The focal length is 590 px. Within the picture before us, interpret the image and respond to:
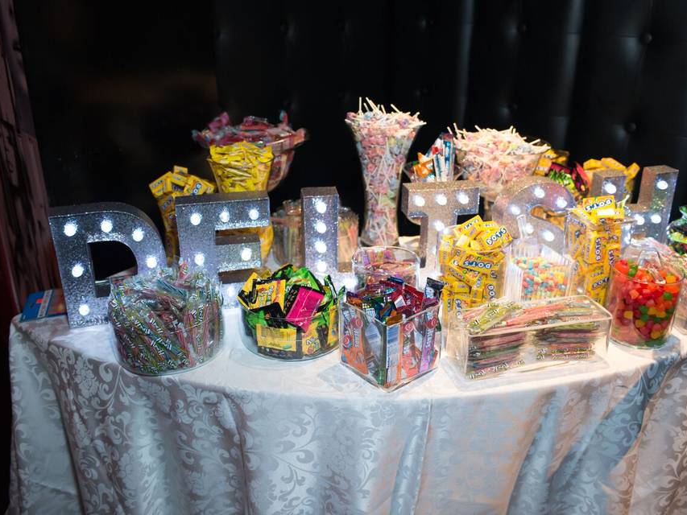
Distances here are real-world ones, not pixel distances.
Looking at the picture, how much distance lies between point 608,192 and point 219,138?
108 centimetres

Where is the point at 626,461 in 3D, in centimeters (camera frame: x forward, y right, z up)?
(124, 60, -43)

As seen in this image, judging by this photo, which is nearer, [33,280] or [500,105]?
[33,280]

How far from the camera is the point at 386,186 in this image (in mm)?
1628

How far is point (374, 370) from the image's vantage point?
1120 millimetres

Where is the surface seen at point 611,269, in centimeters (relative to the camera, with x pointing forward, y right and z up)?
(128, 59, -3)

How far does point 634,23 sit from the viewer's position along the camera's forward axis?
190cm

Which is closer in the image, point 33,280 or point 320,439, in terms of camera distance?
point 320,439

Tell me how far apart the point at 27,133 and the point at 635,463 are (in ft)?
5.58

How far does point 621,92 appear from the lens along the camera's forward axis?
1.98 meters

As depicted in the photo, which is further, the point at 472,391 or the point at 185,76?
the point at 185,76

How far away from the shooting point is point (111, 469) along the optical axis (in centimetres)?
126

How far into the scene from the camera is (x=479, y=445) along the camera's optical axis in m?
1.16

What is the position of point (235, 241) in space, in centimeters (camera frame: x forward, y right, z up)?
(142, -26, 4)

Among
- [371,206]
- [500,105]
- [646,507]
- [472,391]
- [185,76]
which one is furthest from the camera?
[500,105]

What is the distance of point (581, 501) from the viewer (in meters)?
1.28

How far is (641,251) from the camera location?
133 cm

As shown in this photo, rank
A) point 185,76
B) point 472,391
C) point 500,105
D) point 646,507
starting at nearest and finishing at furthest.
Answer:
point 472,391 → point 646,507 → point 185,76 → point 500,105

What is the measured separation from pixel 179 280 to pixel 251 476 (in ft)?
1.42

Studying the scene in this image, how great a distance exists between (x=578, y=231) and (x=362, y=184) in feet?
5.17

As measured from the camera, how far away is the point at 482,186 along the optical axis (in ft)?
5.35

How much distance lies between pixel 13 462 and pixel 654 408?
1529 millimetres

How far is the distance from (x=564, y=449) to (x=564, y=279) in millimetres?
367
